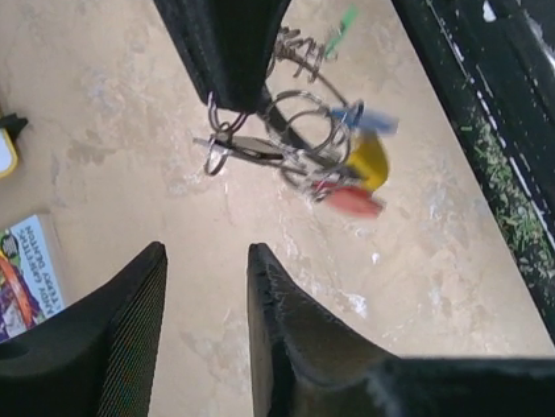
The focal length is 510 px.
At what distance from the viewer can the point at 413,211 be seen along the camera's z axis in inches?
19.04

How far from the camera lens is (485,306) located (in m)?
0.465

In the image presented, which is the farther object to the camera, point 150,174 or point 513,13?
point 150,174

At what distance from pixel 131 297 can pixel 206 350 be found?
483mm

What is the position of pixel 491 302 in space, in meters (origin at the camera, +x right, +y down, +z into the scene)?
(0.183, 0.080, 0.464)

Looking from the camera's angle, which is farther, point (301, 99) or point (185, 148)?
point (185, 148)

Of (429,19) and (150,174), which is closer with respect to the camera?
(429,19)

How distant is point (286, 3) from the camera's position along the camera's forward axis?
0.465 feet

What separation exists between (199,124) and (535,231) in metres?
0.341

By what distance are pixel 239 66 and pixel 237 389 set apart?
46.9 cm

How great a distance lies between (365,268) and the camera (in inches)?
19.67

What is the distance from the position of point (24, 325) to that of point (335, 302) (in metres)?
0.394

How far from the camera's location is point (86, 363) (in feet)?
0.225

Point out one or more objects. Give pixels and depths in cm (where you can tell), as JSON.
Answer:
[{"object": "red key", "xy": [342, 199]}, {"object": "blue key", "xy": [353, 119]}, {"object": "green key", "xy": [340, 28], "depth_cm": 50.2}]

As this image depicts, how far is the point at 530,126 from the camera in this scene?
44.7 cm

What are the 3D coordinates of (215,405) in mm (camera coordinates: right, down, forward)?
(-67, 209, 557)

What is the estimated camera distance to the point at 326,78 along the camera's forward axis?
0.508 meters

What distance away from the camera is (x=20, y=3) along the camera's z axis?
651mm
